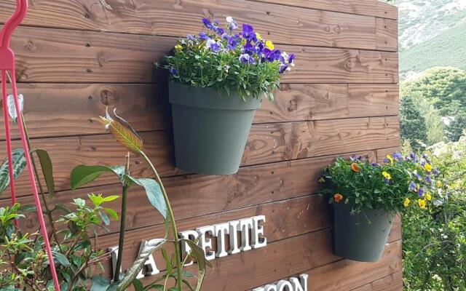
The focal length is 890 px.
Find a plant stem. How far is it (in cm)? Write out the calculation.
Position in the image: (122, 225)
Edge pixels: (116, 281), (128, 153)
Span in pixels = √((128 − 116)² + (281 − 153)²) = 129 px
Actual span ≈ 29.8 cm
Depth = focal length × actual span ÷ span in pixels = 890 × 29.8 ÷ 129 = 205.6 cm
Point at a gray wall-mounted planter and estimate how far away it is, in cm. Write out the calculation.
Position in the image: (210, 129)
Edge pixels: (196, 87), (224, 174)
Span in pixels = √((224 − 196)² + (174 − 87)²) = 91 px
Actual span ≈ 25.4 cm
Depth = focal length × actual span ÷ span in pixels = 890 × 25.4 ÷ 91 = 248.4 cm
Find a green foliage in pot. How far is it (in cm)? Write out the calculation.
Position in the image: (229, 60)
Edge pixels: (167, 56), (293, 65)
Span in pixels = √((293 − 167)² + (65 − 56)²) = 126 px
Actual span ≈ 35.0 cm
Depth = focal length × actual span ÷ span in pixels = 890 × 35.0 ÷ 126 = 247.2 cm
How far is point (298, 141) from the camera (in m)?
2.974
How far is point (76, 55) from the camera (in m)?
2.367
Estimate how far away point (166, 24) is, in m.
2.549
